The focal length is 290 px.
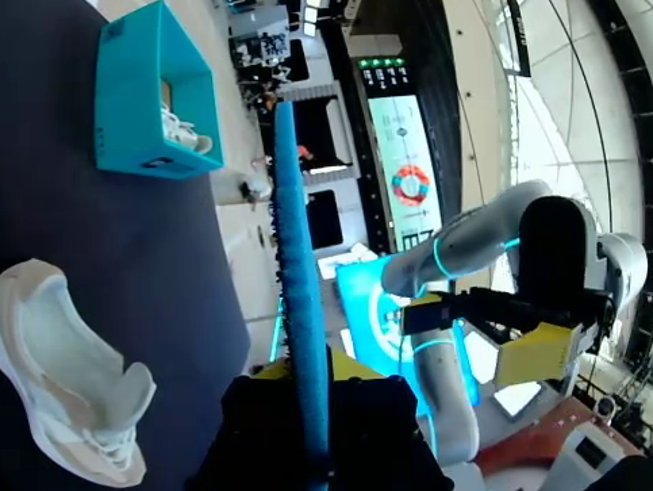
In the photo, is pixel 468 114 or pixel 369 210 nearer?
pixel 468 114

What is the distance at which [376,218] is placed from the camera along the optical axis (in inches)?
306.48

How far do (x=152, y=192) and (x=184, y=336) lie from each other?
32.4cm

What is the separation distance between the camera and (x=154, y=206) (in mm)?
538

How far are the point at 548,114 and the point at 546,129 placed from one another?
34.3 centimetres

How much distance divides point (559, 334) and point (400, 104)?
26.710 feet

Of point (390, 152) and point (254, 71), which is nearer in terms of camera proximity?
point (254, 71)

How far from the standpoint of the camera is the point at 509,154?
5598 mm

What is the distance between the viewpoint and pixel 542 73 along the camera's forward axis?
4013 mm

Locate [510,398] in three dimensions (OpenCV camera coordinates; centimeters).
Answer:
(195.2, 163.2, 225.5)

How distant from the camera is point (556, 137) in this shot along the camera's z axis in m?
4.236

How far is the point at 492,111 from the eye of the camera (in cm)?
543.5

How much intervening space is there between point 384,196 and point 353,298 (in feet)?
20.596

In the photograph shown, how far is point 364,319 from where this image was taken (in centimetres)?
156.5

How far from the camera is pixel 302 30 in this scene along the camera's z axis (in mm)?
6605

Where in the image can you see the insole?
(296, 260)

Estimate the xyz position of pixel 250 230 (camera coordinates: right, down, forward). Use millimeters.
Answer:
(-1458, -283, 5382)

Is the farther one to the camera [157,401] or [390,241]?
[390,241]
